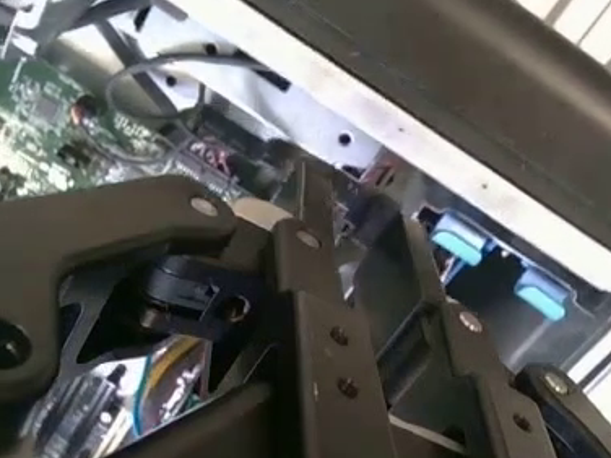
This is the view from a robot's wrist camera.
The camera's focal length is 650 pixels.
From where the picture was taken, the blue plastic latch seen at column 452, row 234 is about 0.194 meters away.
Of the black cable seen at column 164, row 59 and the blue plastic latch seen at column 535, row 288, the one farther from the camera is the black cable.
